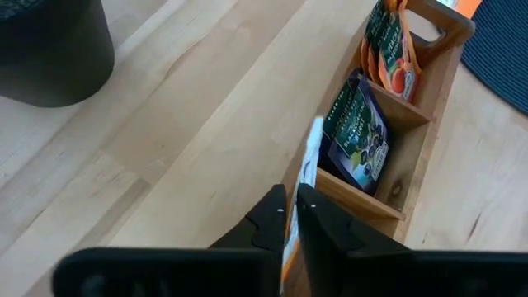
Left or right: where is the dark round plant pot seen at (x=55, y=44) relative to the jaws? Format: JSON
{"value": "left"}
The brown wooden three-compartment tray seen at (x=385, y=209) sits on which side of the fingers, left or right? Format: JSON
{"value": "right"}
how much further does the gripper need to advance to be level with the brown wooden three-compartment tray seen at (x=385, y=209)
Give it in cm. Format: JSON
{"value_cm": 4.8}
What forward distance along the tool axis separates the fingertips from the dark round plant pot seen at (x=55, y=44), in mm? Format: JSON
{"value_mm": 49}
